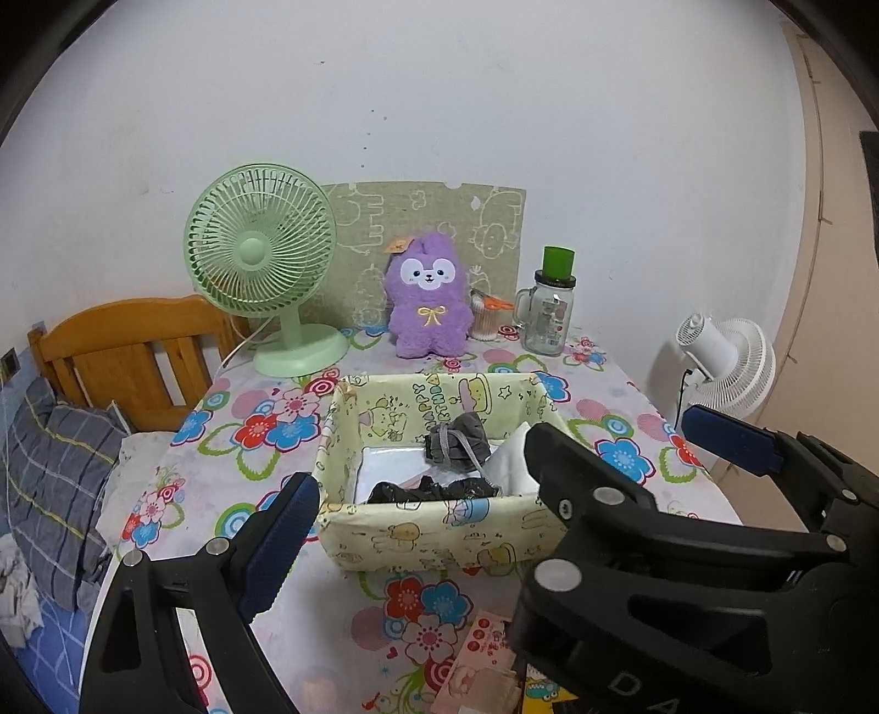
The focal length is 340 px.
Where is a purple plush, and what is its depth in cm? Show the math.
Location: (426, 281)
Opposite edges: (392, 301), (465, 292)
Apparent span = sqrt((465 - 392)**2 + (301 - 292)**2) = 74 px
True span ~ 12.3 cm
Depth = focal length * true span / apparent span = 340 * 12.3 / 74 = 56.5 cm
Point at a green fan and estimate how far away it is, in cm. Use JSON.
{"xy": [261, 232], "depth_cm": 33.9}
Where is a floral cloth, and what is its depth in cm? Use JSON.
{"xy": [349, 640], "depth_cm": 19.3}
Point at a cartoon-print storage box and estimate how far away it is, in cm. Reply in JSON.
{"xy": [377, 410], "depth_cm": 32.9}
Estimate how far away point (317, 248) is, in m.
0.393
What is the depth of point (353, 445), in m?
0.311
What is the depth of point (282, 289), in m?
0.396
